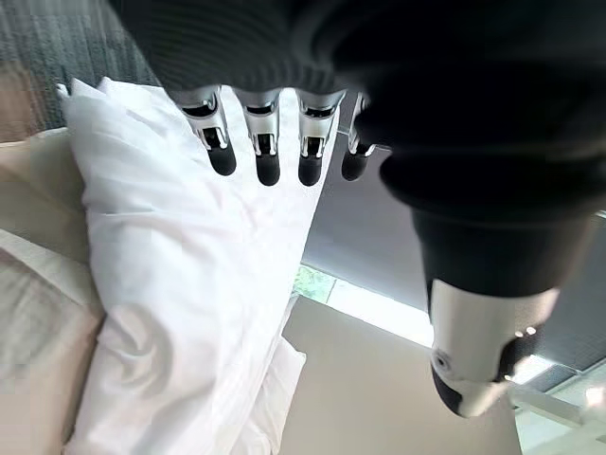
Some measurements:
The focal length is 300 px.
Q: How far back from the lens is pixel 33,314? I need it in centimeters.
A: around 20 cm
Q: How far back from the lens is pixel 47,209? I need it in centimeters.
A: around 24 cm
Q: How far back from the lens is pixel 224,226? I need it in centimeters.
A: around 34 cm
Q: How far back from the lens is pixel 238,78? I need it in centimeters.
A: around 8 cm
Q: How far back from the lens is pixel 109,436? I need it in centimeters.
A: around 21 cm
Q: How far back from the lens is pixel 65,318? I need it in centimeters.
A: around 21 cm
